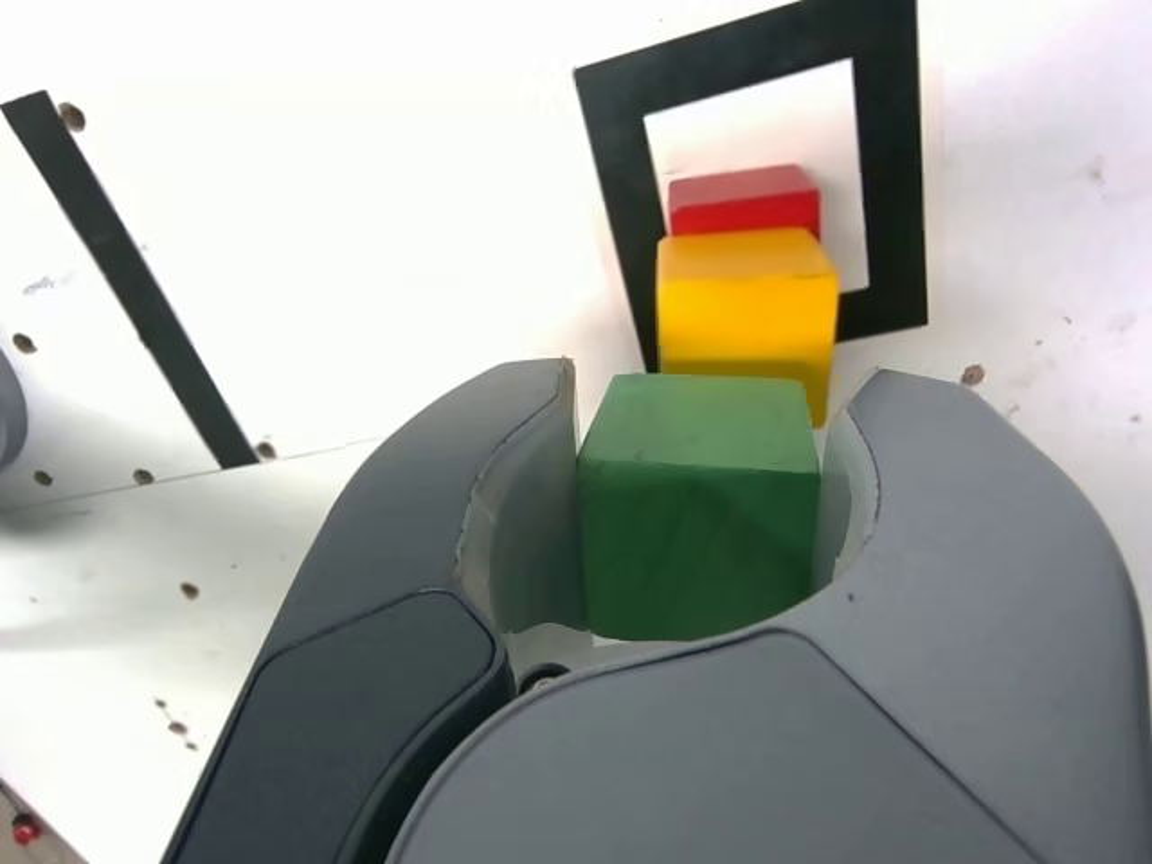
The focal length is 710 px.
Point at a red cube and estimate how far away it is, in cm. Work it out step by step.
Pixel: (742, 198)
Opposite edges: (668, 200), (819, 200)
Size in pixels = 819 - 668 = 151 px
True size ~ 4.1 cm
Depth = focal length * true size / size in pixels = 710 * 4.1 / 151 = 19.3 cm
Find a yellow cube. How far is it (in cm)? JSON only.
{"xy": [746, 319], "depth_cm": 16.1}
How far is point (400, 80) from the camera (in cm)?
21.8
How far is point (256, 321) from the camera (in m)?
0.266
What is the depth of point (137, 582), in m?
0.347
